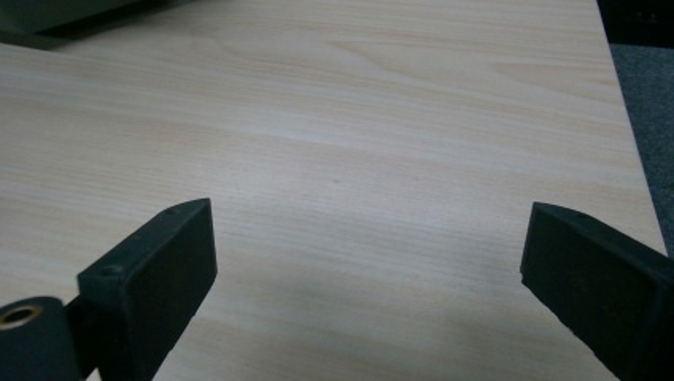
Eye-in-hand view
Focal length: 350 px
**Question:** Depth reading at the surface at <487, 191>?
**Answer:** About 17.1 cm.

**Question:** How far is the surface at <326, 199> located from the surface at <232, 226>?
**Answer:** About 4.6 cm.

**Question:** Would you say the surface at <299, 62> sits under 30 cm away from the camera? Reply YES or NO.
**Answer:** YES.

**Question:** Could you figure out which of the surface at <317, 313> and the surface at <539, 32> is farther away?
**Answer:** The surface at <539, 32>.

